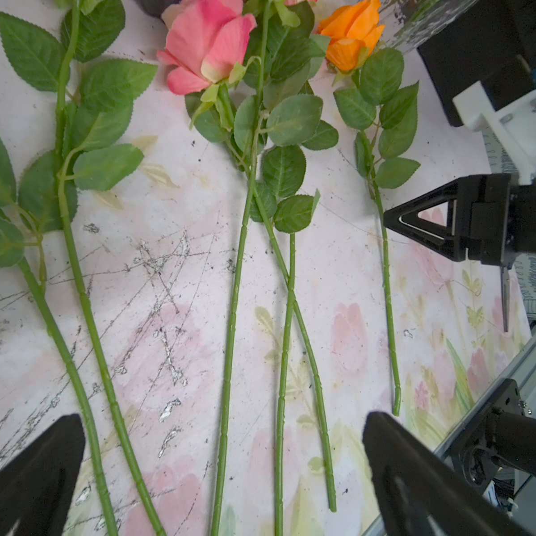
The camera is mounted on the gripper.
### Printed on a clear overhead transparency and flipped over, which side of the orange rose stem @ (290, 300) would the leafy flower stem @ (388, 300) show up on, right or left? Return JSON.
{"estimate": "left"}

### Assuming x increases rightward, does the leafy flower stem @ (388, 300) have a smaller x-coordinate than the image's centre pixel? Return JSON.
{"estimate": "no"}

